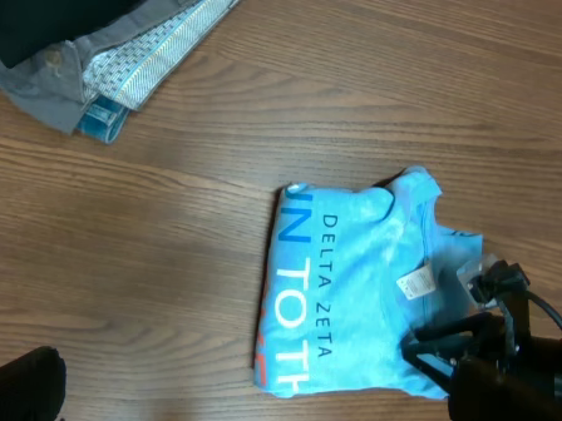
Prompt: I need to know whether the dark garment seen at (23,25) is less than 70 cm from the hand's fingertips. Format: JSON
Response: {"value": true}

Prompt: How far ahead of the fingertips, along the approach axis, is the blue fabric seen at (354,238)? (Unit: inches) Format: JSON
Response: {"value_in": 11.4}

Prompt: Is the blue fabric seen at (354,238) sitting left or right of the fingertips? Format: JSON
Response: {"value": "right"}

